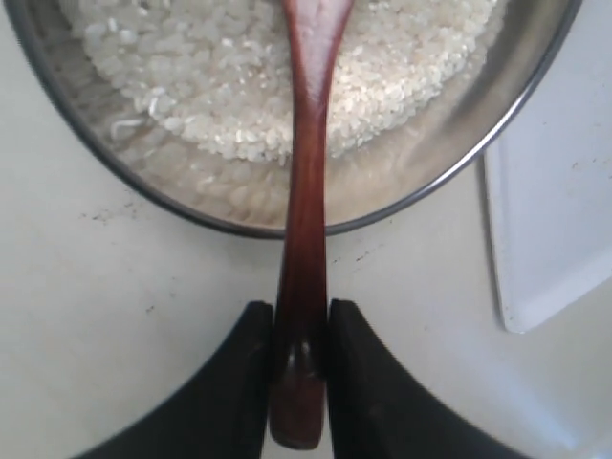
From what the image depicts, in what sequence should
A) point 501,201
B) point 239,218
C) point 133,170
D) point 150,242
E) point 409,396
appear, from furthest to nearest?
point 501,201 > point 150,242 > point 239,218 > point 133,170 > point 409,396

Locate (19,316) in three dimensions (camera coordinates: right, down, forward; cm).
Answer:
(-10.8, 4.0, 18.1)

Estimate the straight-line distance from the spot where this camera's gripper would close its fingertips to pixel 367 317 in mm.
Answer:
159

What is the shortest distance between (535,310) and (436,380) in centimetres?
8.7

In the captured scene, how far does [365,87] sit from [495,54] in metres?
0.045

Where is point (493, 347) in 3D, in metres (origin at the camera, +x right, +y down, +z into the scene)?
(0.141, 0.102, 0.354)

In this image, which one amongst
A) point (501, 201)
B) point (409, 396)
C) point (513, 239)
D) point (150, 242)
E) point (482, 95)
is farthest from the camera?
point (513, 239)

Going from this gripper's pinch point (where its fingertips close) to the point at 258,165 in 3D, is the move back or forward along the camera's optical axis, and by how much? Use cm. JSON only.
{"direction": "forward", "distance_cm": 3.1}

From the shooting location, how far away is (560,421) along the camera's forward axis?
1.671 ft

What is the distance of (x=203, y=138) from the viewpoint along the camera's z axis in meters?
0.134

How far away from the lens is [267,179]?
15.7 centimetres

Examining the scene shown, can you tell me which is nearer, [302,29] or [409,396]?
[409,396]

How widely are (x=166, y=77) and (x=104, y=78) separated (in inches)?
0.57

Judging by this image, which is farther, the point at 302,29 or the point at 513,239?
the point at 513,239

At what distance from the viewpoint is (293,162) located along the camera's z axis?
0.112m

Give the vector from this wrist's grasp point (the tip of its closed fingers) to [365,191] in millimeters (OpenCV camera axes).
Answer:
(20, -38, 29)

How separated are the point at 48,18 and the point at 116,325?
0.140 m

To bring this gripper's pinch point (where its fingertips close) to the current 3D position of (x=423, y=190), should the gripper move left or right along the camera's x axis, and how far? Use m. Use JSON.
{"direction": "right", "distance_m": 0.036}

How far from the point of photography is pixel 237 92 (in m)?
0.130

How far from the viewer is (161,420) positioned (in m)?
0.068

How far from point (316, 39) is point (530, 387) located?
42.3 centimetres

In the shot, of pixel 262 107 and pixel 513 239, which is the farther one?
pixel 513 239

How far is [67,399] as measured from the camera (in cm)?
21.1

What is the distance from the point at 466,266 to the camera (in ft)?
0.941

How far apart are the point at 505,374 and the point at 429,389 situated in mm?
84

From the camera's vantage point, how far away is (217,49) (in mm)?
121

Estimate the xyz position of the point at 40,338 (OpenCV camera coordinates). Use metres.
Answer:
(-0.105, 0.051, 0.189)
